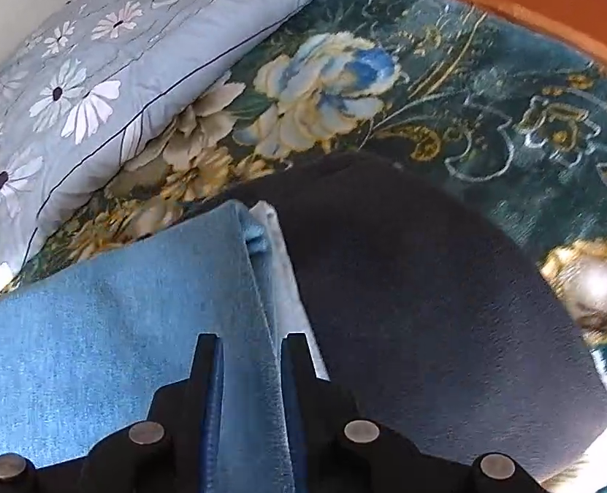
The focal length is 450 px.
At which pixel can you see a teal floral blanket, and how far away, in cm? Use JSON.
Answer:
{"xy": [577, 110], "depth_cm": 33.2}

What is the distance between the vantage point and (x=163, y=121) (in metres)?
0.573

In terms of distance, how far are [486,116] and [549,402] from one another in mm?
297

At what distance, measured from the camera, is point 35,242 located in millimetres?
583

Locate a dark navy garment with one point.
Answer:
(432,300)

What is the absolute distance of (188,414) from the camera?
8.3 cm

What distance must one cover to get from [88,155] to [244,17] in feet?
0.958

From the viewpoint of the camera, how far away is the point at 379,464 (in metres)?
0.071

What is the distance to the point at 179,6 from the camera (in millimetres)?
649

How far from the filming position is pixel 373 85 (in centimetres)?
44.4

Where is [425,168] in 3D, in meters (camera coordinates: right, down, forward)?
(0.106, -0.066, 0.374)

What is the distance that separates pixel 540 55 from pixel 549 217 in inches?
7.40

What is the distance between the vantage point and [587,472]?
22.0cm

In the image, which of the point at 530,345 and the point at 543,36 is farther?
the point at 543,36

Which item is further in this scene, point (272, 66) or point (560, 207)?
point (272, 66)

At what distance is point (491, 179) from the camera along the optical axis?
0.341 m

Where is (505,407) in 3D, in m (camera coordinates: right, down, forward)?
(0.073, 0.057, 0.142)

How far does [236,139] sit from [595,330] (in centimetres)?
40.7

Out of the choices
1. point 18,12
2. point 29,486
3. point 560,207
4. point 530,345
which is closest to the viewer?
point 29,486
